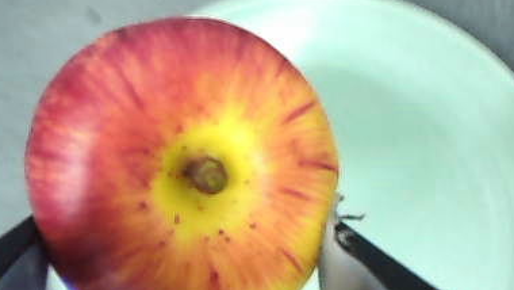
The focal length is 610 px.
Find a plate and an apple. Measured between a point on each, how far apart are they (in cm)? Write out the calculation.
Plate: pixel (456, 171), depth ≈ 25.2 cm
Apple: pixel (183, 157), depth ≈ 11.1 cm
Gap in the image plane ≈ 11.3 cm
Depth gap = 25.2 − 11.1 = 14.1 cm
Distance = √(gap in the image plane² + depth gap²) = √(11.3² + 14.1²) = 18.1 cm
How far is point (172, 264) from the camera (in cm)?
10.9
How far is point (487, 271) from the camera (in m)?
0.242
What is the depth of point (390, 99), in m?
0.261
